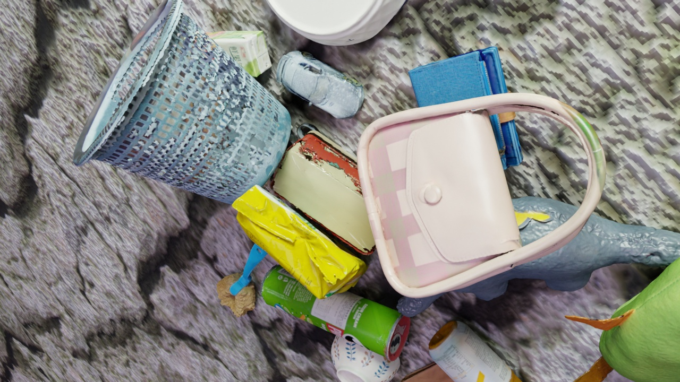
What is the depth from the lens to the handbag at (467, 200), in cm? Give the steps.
Opposite edges: (368, 218), (605, 158)
True size across the line of sight: about 24.2 cm
Size in pixels = sqrt((605 - 368)^2 + (218 - 158)^2) = 244 px
Focal length: about 490 px
Depth = focal length * true size / size in pixels = 490 * 24.2 / 244 = 48.6 cm
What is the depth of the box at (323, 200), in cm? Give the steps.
Opposite edges: (276, 172), (374, 248)
True size across the line of sight: about 16.6 cm
Size in pixels = sqrt((374 - 276)^2 + (248 - 172)^2) = 124 px
Depth = focal length * true size / size in pixels = 490 * 16.6 / 124 = 65.6 cm
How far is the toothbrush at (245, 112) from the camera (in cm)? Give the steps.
Opposite edges: (185, 110), (290, 116)
True size across the line of sight: about 15.6 cm
Size in pixels = sqrt((290 - 185)^2 + (116 - 110)^2) = 105 px
Depth = focal length * true size / size in pixels = 490 * 15.6 / 105 = 72.8 cm
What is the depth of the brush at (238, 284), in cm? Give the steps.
Opposite edges: (267, 254), (220, 303)
True size across the line of sight: about 11.5 cm
Size in pixels = sqrt((267 - 220)^2 + (303 - 254)^2) = 68 px
Depth = focal length * true size / size in pixels = 490 * 11.5 / 68 = 82.9 cm
